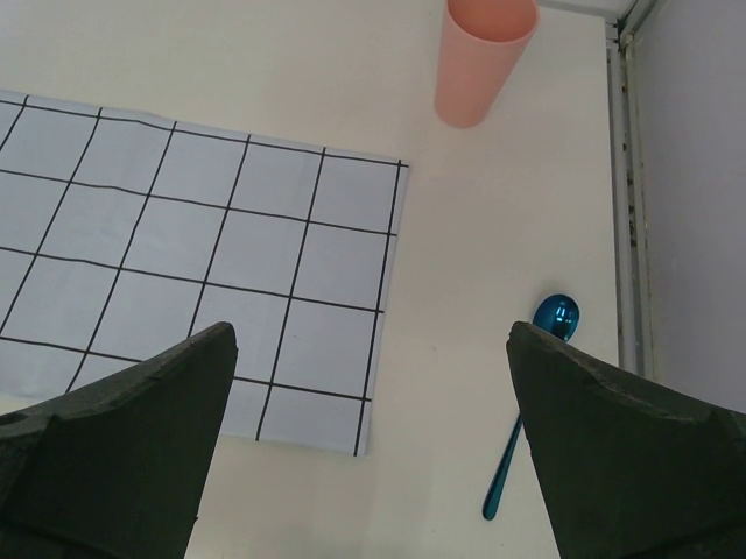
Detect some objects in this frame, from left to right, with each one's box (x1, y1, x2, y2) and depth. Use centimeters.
1. white grid cloth: [0, 91, 409, 455], 44.3 cm
2. pink plastic cup: [435, 0, 539, 128], 39.5 cm
3. blue spoon: [483, 295, 579, 521], 41.4 cm

